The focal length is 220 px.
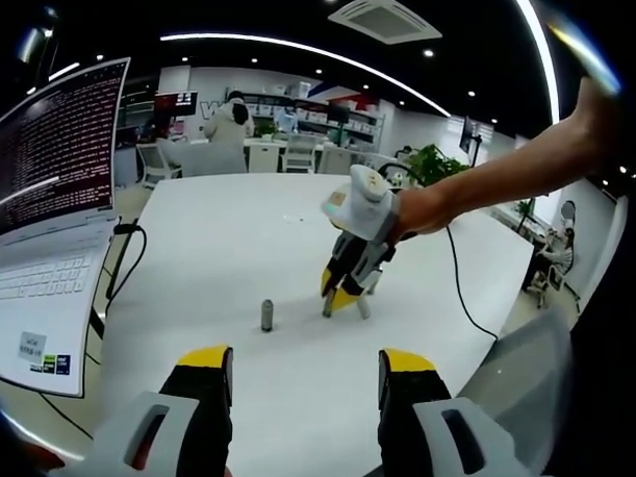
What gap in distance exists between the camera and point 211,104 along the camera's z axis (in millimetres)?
4464

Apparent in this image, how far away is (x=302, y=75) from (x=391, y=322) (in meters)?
6.622

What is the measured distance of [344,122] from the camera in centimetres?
409.0

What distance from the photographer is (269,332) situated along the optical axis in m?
0.293

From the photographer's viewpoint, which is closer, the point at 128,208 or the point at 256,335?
the point at 256,335

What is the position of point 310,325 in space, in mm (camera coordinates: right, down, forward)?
(-11, 133, 319)

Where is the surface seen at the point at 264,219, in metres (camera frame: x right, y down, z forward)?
(-0.154, -0.057, 0.627)

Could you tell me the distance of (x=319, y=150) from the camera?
319.7 centimetres

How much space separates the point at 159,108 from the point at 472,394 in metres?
3.724

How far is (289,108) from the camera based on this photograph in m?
4.996

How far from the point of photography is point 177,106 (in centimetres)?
223.8

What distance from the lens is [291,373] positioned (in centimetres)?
24.1

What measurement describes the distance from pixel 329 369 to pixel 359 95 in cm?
736.9

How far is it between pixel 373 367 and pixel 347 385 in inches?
2.01

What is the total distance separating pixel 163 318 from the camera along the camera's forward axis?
0.263 m

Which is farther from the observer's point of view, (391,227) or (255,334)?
(255,334)

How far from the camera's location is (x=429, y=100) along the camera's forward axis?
14.934 ft

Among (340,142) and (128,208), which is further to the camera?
(340,142)

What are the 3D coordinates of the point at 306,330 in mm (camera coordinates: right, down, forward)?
(-17, 138, 309)

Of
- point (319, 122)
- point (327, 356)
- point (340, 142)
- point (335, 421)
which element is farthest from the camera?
point (319, 122)

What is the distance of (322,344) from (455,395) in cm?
23.0

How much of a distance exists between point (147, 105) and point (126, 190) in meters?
2.204

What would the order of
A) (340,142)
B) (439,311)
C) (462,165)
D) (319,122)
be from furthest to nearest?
(319,122) → (340,142) → (462,165) → (439,311)
